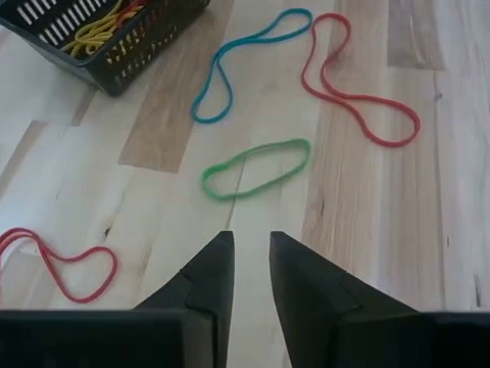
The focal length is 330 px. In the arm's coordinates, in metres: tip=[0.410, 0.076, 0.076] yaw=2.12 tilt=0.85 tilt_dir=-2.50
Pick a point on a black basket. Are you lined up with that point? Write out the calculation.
Black basket: at (46, 20)
Going straight down, the gripper lands at: (257, 291)
Offset right in the image ≈ -0.164 m
Offset up in the image ≈ 0.213 m
Image right, in the arm's axes = (cos(yaw), sin(yaw)) = (cos(2.12), sin(2.12)) = (-0.522, 0.853)
Image up, in the arm's axes = (-sin(yaw), cos(yaw)) = (-0.853, -0.522)
Move = offset right · image right + offset up · image up = -0.164 · (-0.522, 0.853) + 0.213 · (-0.853, -0.522) = (-0.096, -0.251) m
Target = tip + move = (0.410, 0.076) + (-0.096, -0.251) = (0.314, -0.175) m
Length of the move = √((-0.096)² + (-0.251)²) = 0.269 m
Lined up (within 0.02 m)? 0.269 ≥ 0.02, so no
